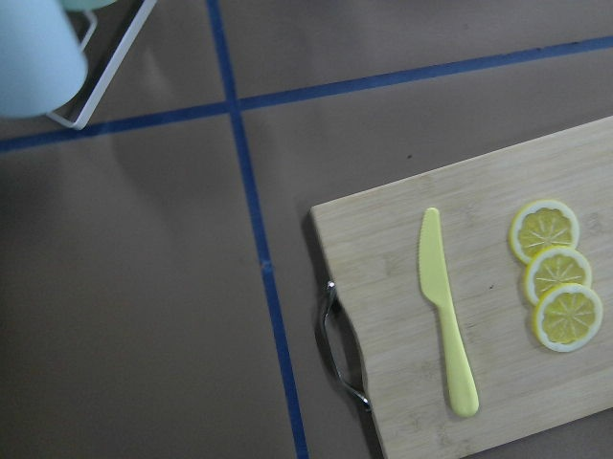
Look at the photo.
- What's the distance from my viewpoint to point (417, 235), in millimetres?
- 364 millimetres
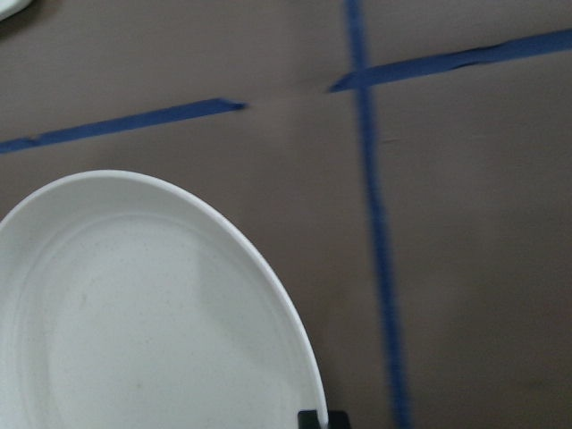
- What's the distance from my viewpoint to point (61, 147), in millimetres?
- 324 millimetres
